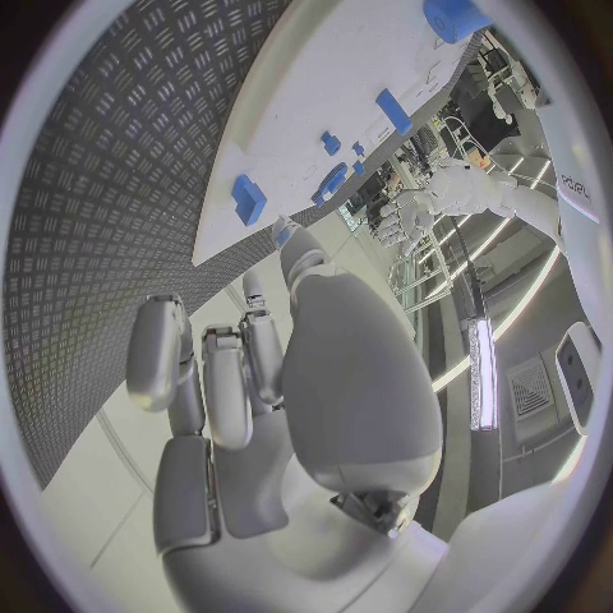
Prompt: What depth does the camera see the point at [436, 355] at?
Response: Roughly 2.269 m.

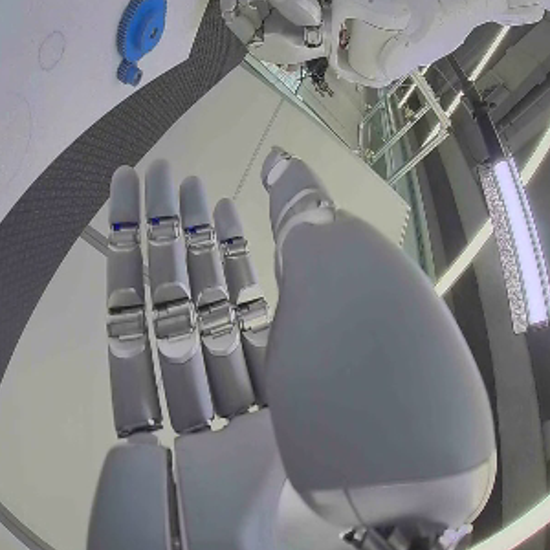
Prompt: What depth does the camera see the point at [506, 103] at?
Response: Roughly 2.080 m.

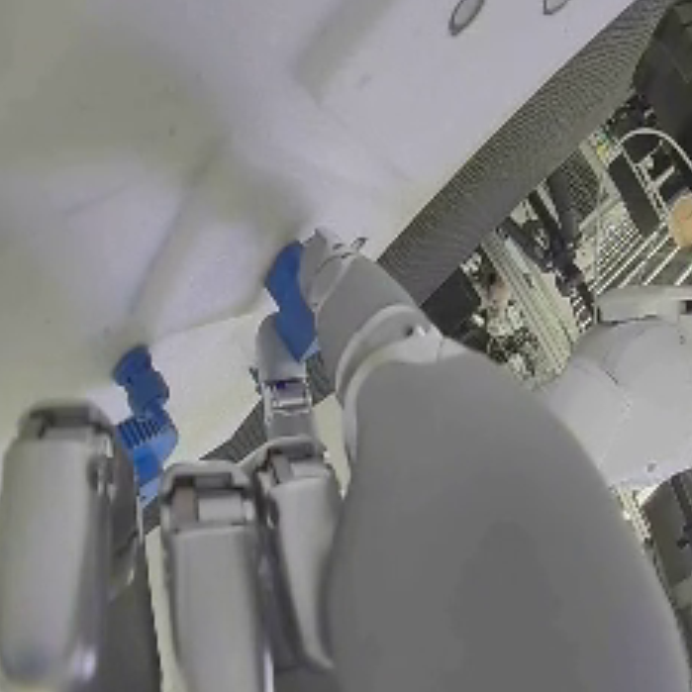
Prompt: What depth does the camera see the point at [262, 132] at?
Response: Roughly 0.094 m.

